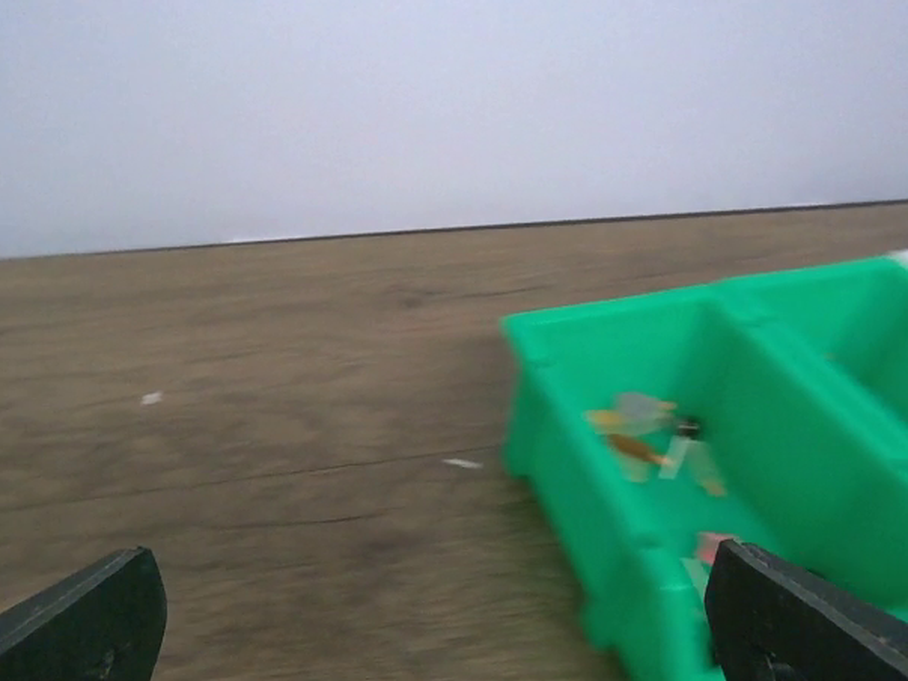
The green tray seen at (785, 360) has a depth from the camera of 264 mm.
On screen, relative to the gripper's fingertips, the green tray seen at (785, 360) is higher.
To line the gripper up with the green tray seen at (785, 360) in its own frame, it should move 158 mm to the right and 37 mm down.
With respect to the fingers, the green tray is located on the right.
